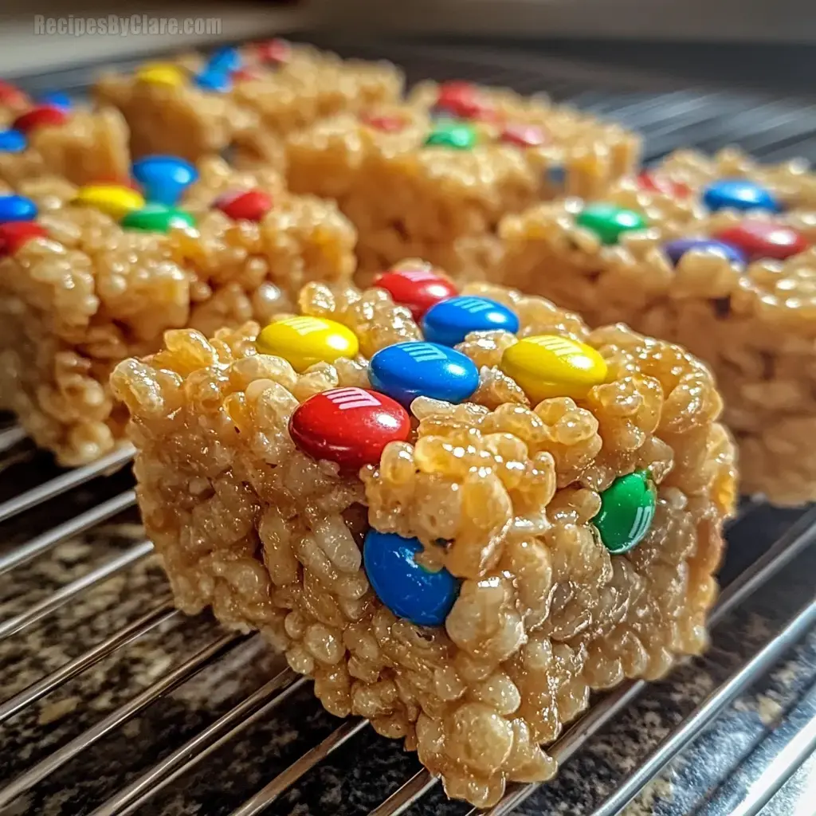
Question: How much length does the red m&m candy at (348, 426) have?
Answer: approx. 0.6 inches

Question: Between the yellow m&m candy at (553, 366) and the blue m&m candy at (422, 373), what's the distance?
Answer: approx. 0.6 inches

